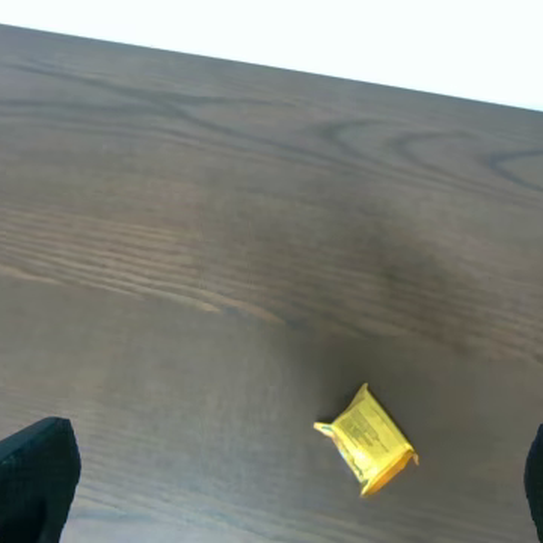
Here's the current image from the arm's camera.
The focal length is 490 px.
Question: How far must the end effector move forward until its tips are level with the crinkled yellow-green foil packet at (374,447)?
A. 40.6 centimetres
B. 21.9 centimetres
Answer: B.

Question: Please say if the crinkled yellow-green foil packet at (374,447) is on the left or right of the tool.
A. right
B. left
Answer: A.

